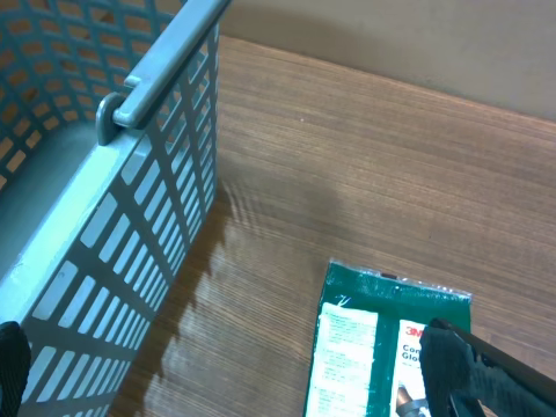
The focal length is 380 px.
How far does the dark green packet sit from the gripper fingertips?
31.6 cm.
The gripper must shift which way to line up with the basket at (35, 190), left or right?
Left.
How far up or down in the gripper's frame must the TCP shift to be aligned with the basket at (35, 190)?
Down: 10.2 cm.
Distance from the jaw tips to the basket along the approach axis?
33.6 cm.
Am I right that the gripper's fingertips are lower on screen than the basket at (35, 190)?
Yes.
